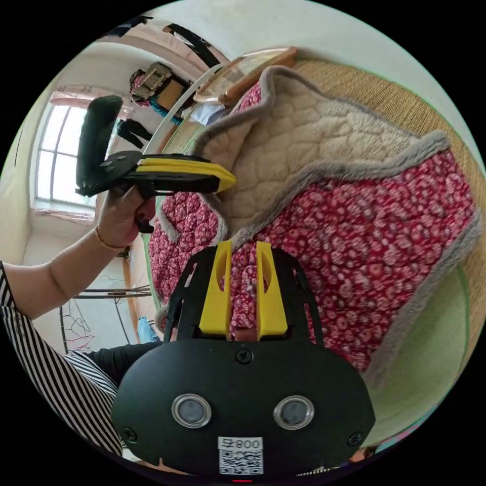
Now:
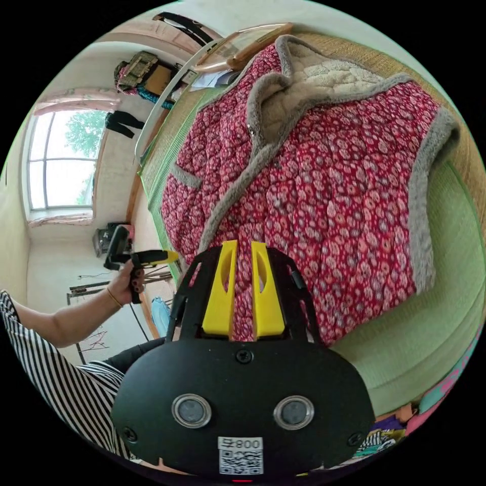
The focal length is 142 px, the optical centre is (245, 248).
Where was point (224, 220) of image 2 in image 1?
hidden
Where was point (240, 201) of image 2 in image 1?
hidden
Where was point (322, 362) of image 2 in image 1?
on the gripper
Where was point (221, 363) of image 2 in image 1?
on the gripper
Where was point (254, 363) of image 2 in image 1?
on the gripper
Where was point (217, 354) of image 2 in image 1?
on the gripper
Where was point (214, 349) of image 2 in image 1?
on the gripper
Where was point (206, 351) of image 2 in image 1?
on the gripper
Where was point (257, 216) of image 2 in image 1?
hidden
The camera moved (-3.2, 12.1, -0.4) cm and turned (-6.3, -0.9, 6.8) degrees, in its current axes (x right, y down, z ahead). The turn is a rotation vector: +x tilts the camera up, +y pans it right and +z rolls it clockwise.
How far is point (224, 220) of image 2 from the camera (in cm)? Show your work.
Match in image 1: hidden, so can't triangulate
Depth by eye ≈ 28.9 cm
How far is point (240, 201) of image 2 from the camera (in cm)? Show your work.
Match in image 1: hidden, so can't triangulate
Depth by eye ≈ 26.5 cm
